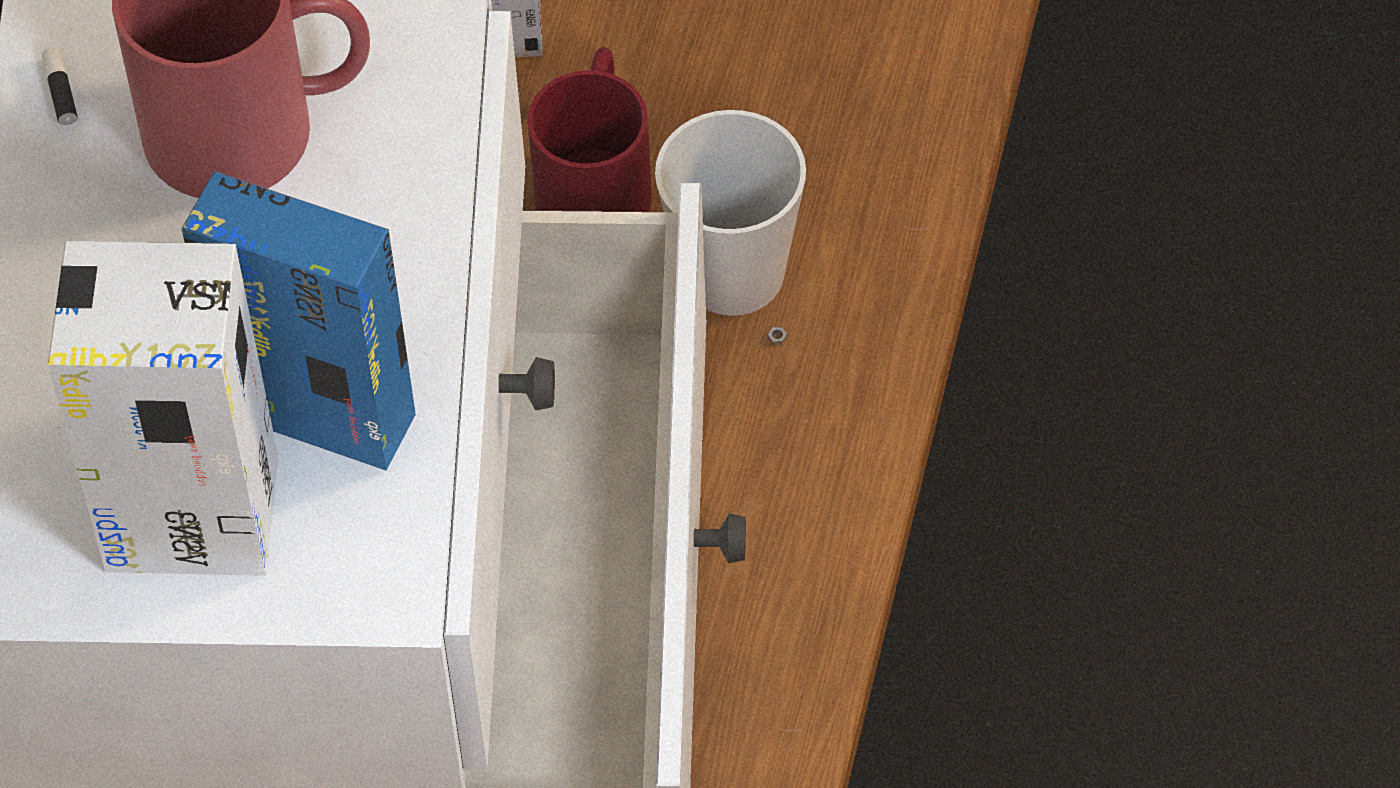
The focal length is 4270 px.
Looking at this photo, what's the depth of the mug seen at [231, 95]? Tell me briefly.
Somewhere near 2.09 meters.
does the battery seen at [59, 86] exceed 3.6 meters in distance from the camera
no
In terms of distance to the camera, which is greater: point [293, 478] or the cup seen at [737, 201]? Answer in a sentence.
The cup seen at [737, 201] lies farther out.
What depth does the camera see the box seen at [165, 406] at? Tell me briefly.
Roughly 1.92 meters.
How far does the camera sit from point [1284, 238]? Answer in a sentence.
It's roughly 3.52 meters from the lens.
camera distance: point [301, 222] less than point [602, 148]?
yes
